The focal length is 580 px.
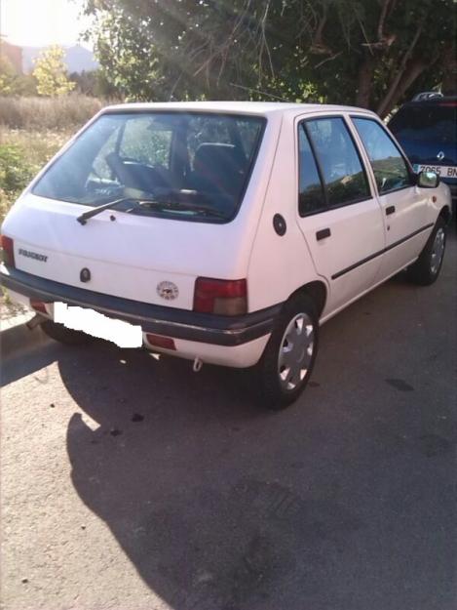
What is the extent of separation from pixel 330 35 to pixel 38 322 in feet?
24.6

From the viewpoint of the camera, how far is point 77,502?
261cm

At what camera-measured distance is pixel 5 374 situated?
3.71 m

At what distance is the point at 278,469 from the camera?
114 inches

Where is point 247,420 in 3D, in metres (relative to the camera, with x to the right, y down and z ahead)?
(0.11, 0.66, 3.33)

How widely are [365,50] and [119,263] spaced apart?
26.1 feet

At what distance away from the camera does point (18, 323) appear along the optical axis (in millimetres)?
4043

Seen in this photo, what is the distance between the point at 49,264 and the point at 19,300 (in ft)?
1.24

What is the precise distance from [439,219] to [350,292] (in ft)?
7.08

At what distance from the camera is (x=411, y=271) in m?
5.69

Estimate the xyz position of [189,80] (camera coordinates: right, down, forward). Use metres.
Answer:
(-0.59, -3.41, 8.79)

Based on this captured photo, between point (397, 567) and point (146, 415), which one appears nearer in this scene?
point (397, 567)

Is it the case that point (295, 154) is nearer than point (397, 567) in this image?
No

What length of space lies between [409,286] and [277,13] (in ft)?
15.7

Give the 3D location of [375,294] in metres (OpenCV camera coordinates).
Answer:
(1.41, -0.10, 5.55)

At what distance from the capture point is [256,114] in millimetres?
3162

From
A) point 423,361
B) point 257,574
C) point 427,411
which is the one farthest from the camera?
point 423,361

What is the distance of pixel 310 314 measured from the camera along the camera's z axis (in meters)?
3.42

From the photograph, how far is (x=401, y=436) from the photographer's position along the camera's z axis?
127 inches

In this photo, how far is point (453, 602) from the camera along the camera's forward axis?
7.05 ft

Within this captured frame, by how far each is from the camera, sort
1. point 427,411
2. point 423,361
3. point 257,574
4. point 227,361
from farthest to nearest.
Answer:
point 423,361
point 427,411
point 227,361
point 257,574

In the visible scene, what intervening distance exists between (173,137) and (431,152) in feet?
17.9
